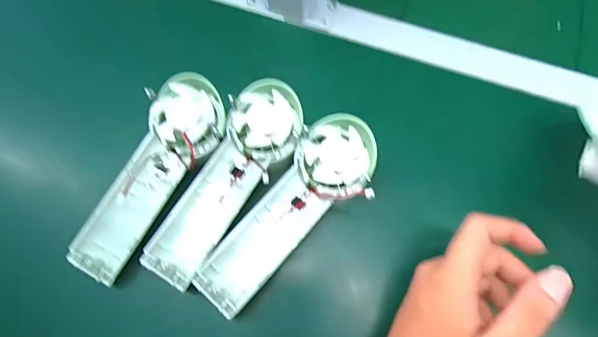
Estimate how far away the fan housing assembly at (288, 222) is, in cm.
28.2
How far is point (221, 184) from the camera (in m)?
0.268
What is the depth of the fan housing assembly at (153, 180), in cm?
28.2
